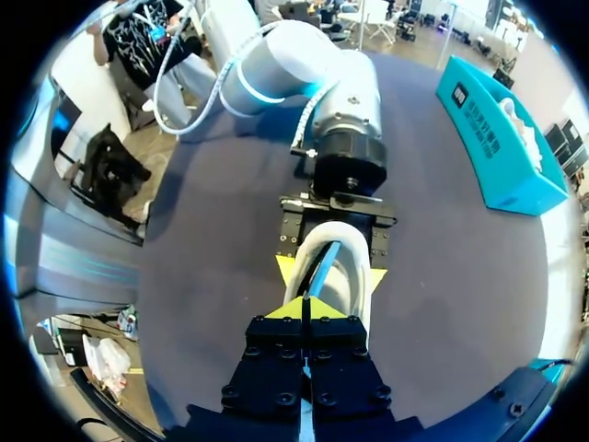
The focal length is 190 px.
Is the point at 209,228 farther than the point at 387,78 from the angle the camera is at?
No

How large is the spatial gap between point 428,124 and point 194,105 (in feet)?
6.75

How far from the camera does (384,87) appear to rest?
1.171 ft

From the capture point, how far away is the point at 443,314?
0.21 metres

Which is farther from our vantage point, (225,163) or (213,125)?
(213,125)

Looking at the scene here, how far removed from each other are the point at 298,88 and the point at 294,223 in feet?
0.61

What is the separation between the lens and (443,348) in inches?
7.48

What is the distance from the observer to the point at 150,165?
1344 mm

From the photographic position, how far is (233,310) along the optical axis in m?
0.23

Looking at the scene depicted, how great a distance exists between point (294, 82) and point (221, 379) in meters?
0.42

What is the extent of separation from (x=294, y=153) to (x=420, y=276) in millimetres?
235

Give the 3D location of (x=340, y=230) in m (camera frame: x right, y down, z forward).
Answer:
(0.022, 0.003, 0.127)

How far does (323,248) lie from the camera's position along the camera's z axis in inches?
5.55

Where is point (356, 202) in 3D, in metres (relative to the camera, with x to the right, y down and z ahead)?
(0.054, -0.027, 0.207)

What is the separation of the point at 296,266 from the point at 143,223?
1.06m

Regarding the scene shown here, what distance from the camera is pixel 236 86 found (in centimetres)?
20.9

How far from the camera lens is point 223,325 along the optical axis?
0.727ft

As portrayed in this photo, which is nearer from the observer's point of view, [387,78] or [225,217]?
[225,217]

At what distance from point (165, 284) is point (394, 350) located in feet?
1.16

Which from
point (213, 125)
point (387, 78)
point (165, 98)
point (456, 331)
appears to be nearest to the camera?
point (456, 331)

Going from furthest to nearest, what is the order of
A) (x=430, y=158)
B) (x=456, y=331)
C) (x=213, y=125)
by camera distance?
1. (x=213, y=125)
2. (x=430, y=158)
3. (x=456, y=331)

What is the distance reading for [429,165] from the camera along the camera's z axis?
282 millimetres

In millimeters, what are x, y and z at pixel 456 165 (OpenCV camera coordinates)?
(290, -119, 280)
